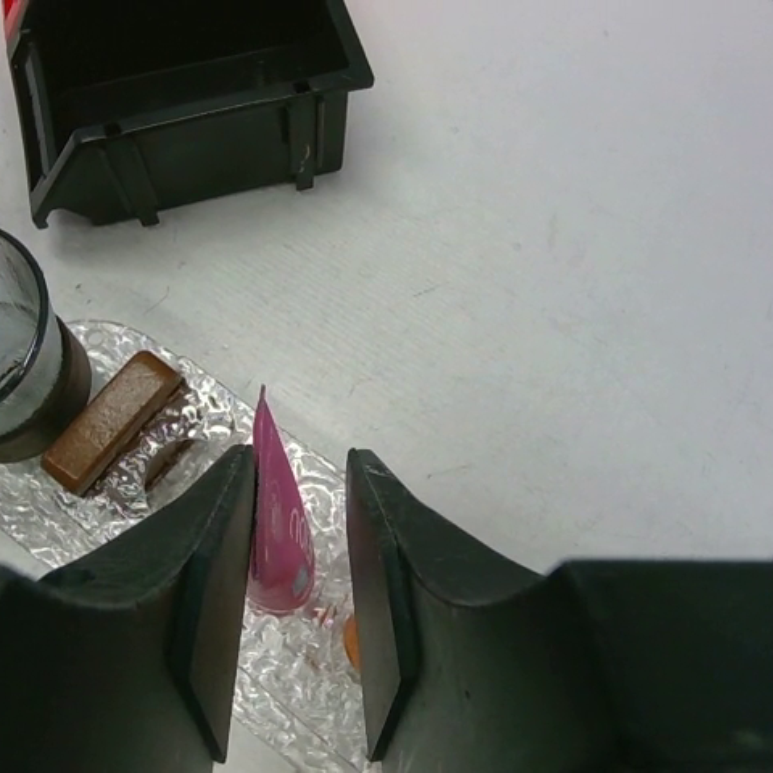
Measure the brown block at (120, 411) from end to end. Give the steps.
Physical span: about 5.8 cm
Edges: (58, 481), (165, 362)
Apparent span = sqrt((165 - 58)^2 + (481 - 362)^2) = 160 px
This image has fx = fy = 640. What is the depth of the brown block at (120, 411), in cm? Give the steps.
Depth = focal length * physical span / apparent span = 640 * 5.8 / 160 = 23.2 cm
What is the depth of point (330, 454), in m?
0.316
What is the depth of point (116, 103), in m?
0.384
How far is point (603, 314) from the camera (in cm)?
34.3
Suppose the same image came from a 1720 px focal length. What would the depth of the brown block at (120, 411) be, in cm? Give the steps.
Depth = focal length * physical span / apparent span = 1720 * 5.8 / 160 = 62.4 cm
